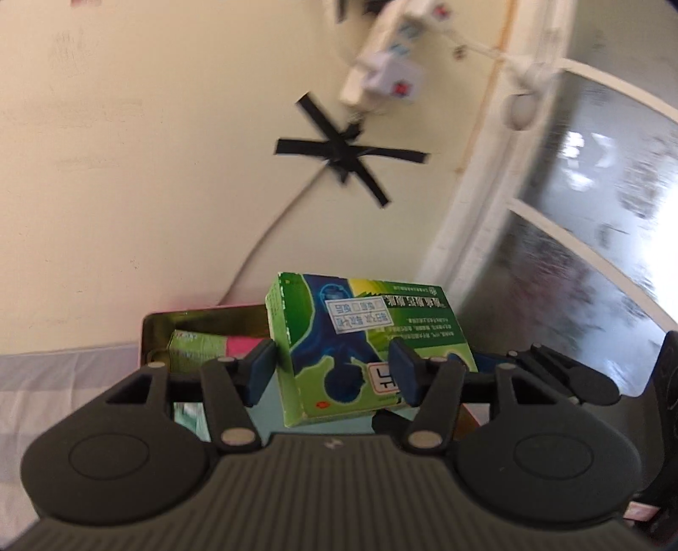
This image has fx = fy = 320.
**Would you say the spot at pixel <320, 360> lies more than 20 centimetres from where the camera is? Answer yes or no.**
No

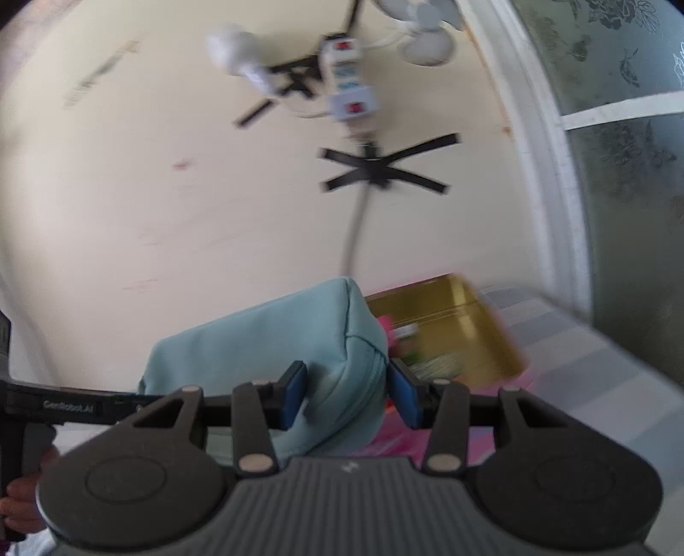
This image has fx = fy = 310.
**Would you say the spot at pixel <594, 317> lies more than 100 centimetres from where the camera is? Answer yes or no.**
No

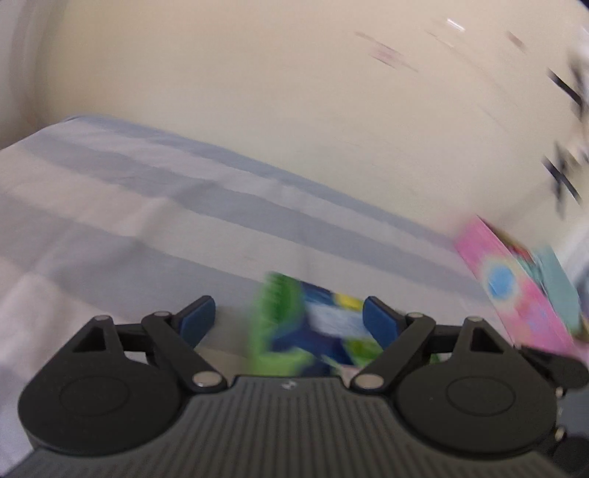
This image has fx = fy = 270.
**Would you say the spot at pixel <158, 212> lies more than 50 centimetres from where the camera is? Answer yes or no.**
No

